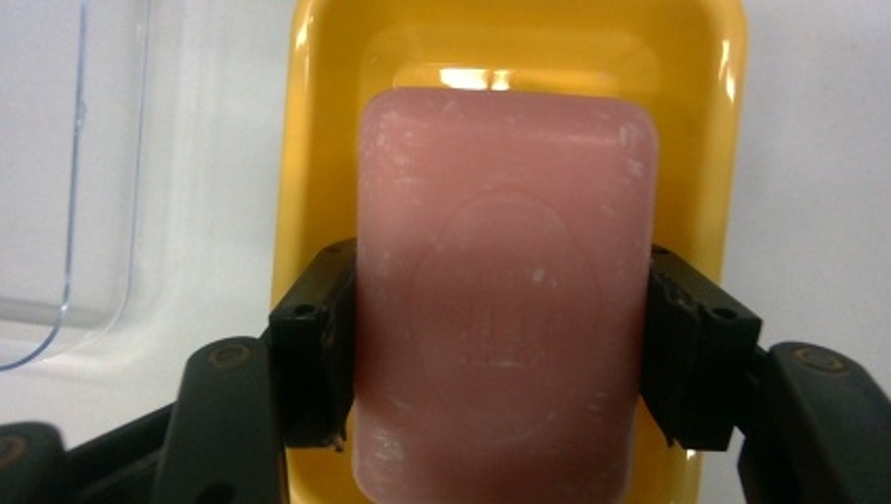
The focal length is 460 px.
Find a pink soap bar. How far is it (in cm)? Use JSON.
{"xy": [509, 175], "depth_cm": 6.4}
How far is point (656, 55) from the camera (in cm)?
10.2
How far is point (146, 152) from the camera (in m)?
0.14
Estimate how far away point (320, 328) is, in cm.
6.5
